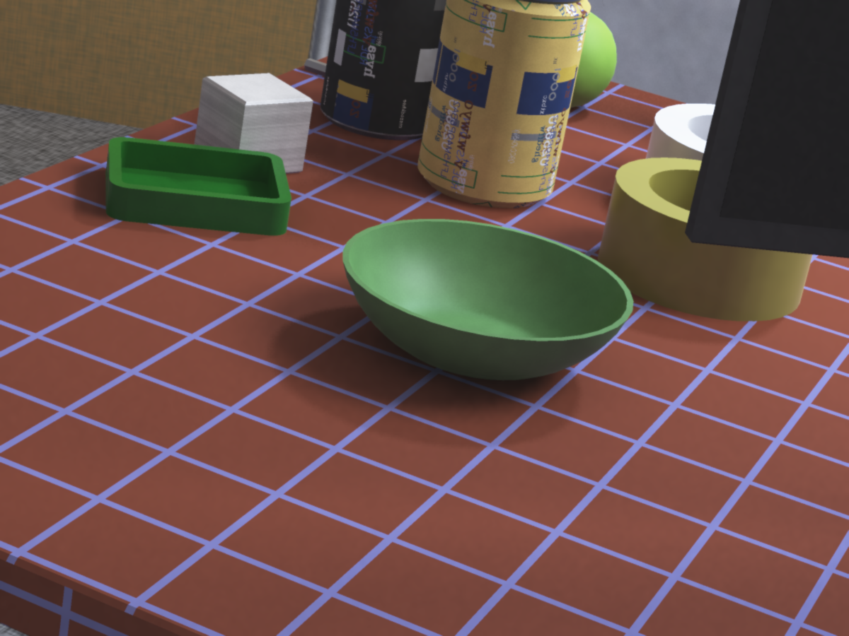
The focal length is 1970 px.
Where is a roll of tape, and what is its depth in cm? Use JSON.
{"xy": [683, 265], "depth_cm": 101.2}
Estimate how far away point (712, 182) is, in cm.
73.4
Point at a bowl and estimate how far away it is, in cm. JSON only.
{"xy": [484, 297], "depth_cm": 97.0}
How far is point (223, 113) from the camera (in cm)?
109.0
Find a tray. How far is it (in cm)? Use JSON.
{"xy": [197, 186], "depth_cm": 106.0}
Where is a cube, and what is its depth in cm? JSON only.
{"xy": [255, 116], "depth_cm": 107.9}
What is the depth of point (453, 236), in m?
0.976
